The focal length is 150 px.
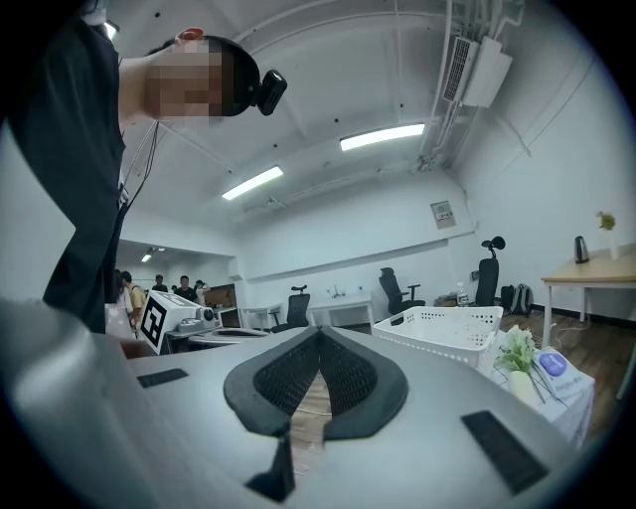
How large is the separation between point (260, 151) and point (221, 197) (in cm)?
148.1

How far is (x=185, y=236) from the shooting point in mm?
2512

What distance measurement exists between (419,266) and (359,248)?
1.292 meters

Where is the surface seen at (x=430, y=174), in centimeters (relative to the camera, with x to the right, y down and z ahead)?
(247.7, -175.7, 266.0)

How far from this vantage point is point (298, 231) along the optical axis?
3.419 meters

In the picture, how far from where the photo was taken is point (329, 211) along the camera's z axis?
3242 millimetres

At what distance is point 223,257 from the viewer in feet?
13.442

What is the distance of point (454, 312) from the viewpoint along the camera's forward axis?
1.315 ft

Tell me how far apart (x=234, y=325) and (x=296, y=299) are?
2.642 metres

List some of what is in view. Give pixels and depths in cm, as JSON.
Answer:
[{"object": "basket", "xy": [441, 329], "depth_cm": 44.1}]

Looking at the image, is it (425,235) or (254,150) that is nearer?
(254,150)

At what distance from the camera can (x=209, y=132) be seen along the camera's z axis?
1.573m

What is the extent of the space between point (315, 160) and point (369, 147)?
3.424ft

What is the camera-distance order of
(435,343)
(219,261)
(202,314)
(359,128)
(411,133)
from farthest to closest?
1. (219,261)
2. (359,128)
3. (411,133)
4. (435,343)
5. (202,314)

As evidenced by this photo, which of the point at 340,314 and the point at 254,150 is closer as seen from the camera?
the point at 254,150

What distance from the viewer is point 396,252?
2846 millimetres

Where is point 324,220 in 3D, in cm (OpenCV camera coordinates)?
(12.1, -73.7, 325.9)

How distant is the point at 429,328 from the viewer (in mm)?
487
